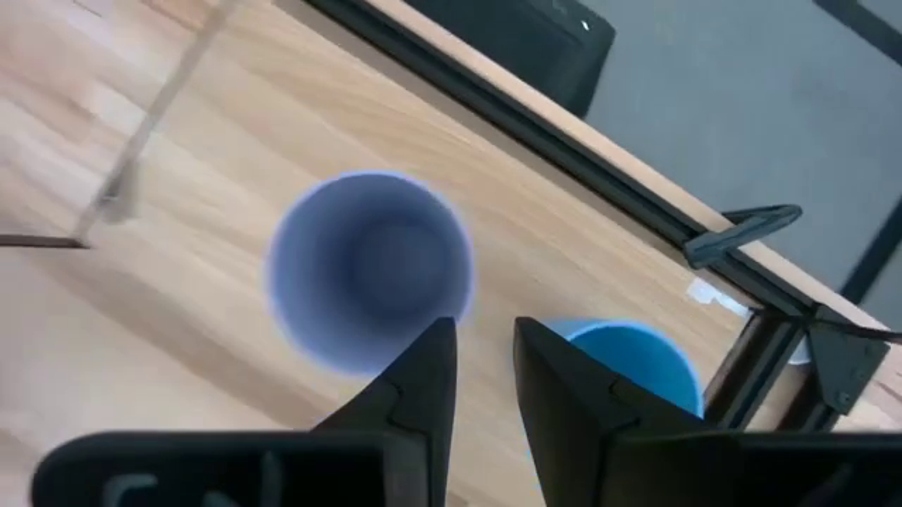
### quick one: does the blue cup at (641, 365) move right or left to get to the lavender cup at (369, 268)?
left

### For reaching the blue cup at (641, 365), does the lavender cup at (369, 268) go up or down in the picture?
down

